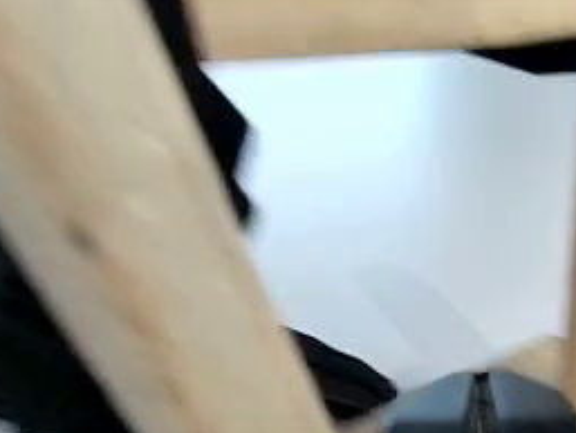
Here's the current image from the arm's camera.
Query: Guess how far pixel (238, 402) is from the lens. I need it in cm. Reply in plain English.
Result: Looks like 11 centimetres.
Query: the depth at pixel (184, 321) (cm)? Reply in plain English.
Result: Around 11 centimetres.
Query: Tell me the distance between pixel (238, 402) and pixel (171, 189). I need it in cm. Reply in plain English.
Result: About 3 centimetres.
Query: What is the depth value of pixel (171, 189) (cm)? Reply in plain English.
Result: Maybe 11 centimetres.
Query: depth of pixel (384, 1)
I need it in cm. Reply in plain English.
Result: Depth: 12 centimetres.
